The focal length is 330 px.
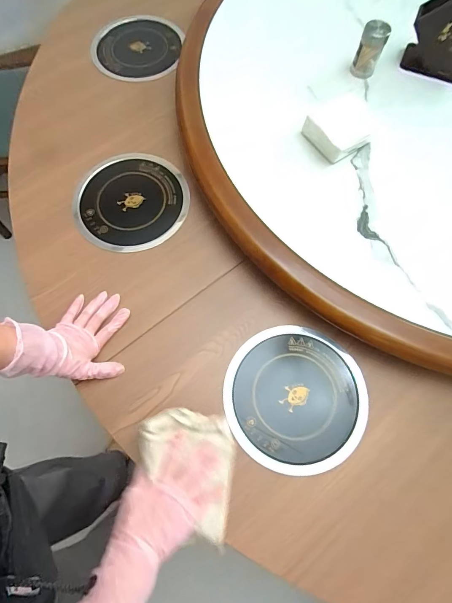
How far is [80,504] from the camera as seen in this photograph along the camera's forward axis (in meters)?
0.894

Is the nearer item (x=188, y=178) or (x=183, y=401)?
(x=183, y=401)

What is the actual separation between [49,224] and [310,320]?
515 millimetres

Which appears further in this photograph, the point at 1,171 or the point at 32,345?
the point at 1,171

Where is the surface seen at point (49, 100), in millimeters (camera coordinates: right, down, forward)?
(-400, -455, 751)

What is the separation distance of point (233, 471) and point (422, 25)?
80.2cm

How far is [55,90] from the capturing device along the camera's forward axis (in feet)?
2.473

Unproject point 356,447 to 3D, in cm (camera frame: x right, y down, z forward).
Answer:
(19.5, 21.9, 49.6)

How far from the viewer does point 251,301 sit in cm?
57.0

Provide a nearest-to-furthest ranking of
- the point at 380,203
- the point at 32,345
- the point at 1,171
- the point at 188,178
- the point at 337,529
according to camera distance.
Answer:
1. the point at 32,345
2. the point at 337,529
3. the point at 380,203
4. the point at 188,178
5. the point at 1,171

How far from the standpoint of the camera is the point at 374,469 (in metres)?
0.489

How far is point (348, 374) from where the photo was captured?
532 millimetres

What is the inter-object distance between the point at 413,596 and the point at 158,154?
81.7 cm

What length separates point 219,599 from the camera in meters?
1.246

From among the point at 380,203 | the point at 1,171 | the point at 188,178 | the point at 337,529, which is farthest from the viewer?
the point at 1,171

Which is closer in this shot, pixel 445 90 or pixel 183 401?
pixel 183 401

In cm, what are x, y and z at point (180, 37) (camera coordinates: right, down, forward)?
(-10.4, -60.1, 75.3)

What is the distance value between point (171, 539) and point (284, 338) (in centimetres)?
31.8

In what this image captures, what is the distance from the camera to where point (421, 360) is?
19.16 inches

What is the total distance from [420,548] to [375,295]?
0.354 metres

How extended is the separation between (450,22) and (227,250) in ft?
1.704

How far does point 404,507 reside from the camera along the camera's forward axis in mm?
470

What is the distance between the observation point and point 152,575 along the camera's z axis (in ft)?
1.263
